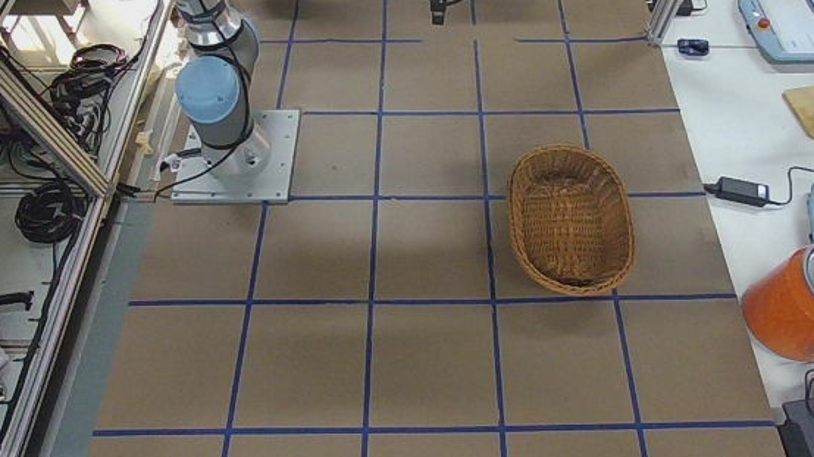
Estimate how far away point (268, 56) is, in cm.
139.4
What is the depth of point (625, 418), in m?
0.95
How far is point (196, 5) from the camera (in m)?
1.00
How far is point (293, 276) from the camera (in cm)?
109.3
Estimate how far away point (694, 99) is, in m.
1.42
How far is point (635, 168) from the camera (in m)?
1.22
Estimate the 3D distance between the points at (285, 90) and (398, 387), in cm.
78.1
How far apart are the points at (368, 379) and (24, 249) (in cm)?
156.7
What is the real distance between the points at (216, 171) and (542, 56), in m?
0.85
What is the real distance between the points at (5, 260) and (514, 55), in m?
1.82
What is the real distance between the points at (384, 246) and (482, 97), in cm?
46.3
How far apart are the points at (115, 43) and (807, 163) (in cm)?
259.1
